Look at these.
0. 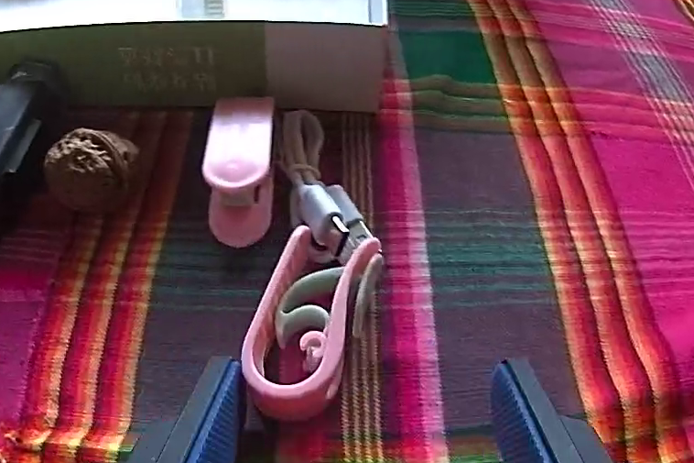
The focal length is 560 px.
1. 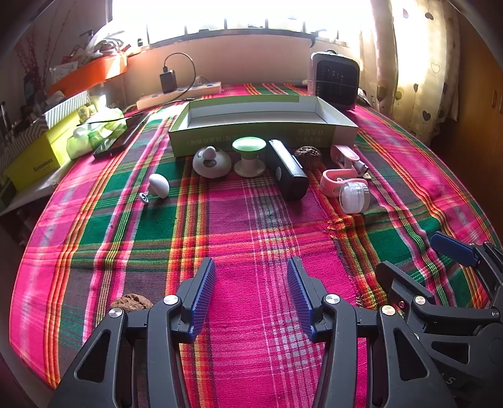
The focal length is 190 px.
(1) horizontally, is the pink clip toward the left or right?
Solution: right
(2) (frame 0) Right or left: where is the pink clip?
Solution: left
